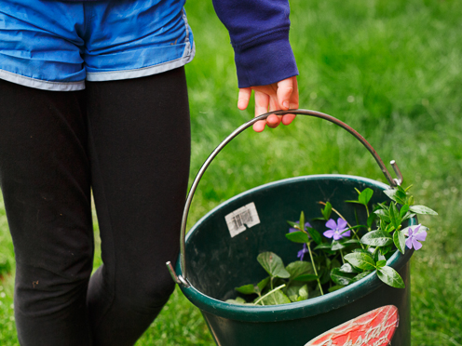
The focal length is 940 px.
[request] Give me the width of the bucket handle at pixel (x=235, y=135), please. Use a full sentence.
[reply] In reality, the bucket handle at pixel (x=235, y=135) is 0.30 m wide.
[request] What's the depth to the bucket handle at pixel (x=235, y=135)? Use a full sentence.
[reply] The z-distance from the camera to the bucket handle at pixel (x=235, y=135) is 1.21 m.
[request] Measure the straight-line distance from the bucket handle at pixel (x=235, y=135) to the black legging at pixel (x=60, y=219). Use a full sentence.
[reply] The distance of the bucket handle at pixel (x=235, y=135) from the black legging at pixel (x=60, y=219) is about 0.27 m.
